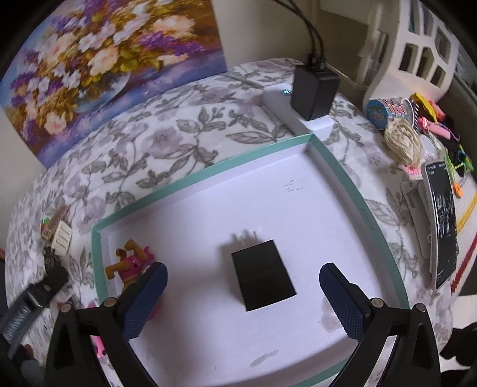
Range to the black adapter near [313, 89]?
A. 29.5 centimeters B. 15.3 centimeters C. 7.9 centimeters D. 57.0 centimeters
B

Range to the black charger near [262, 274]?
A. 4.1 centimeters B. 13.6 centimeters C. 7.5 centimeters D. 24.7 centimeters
B

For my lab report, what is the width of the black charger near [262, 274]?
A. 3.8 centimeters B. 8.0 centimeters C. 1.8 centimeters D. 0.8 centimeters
A

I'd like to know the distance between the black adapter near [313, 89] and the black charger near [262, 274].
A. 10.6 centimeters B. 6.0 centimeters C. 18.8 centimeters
C

